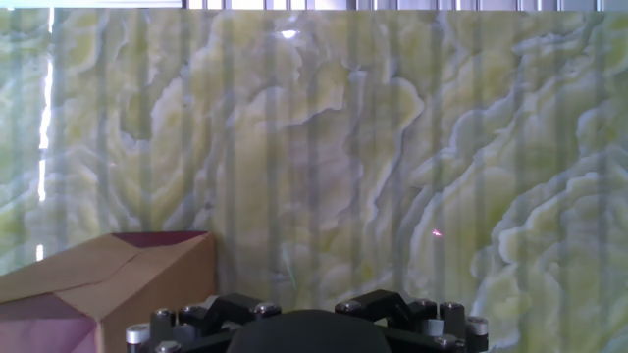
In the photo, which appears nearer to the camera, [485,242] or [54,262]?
[54,262]

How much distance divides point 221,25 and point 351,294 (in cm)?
28.4

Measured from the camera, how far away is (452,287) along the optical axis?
1.401 feet

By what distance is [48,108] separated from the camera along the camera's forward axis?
0.415 metres

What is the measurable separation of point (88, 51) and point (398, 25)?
29.2cm

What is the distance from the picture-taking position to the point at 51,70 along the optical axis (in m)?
0.415

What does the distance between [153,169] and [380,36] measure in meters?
0.248

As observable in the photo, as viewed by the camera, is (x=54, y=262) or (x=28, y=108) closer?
(x=54, y=262)

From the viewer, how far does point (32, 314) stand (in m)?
0.198

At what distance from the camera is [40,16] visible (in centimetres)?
41.5

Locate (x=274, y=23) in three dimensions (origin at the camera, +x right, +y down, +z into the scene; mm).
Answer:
(-40, -141, 419)

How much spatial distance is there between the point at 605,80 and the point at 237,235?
384 millimetres

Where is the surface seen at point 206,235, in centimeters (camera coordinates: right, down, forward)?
(-9.8, 5.6, 39.2)

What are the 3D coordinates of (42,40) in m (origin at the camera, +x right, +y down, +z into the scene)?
(-0.256, -0.123, 0.415)

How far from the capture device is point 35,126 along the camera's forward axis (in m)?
0.415

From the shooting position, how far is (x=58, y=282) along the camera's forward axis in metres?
0.243

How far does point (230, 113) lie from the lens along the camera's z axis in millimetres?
419

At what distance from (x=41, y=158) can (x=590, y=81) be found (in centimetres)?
52.5

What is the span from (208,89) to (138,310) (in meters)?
0.247

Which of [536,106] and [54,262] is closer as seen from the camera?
[54,262]

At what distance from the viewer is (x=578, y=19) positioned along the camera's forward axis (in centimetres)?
42.8
